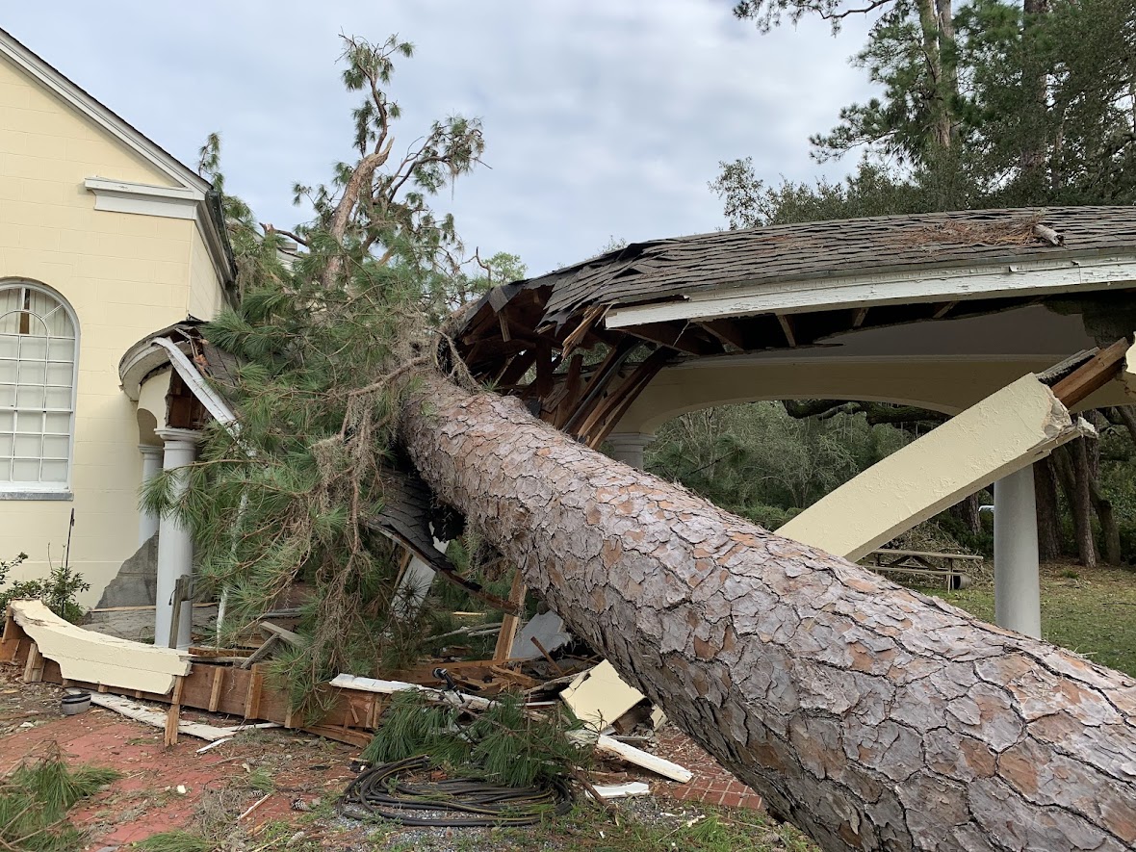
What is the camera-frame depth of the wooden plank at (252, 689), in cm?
487.5
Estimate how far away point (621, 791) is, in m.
3.83
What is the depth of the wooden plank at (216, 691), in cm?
502.3
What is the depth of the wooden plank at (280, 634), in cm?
468.0
